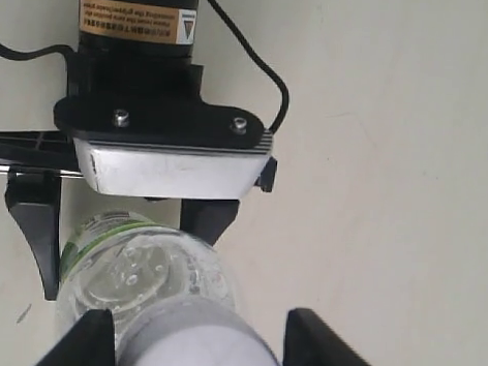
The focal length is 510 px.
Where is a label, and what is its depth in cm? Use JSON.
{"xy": [103, 17], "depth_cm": 23.4}
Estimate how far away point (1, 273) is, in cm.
32.5
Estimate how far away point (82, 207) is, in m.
0.34
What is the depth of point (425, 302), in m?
0.41
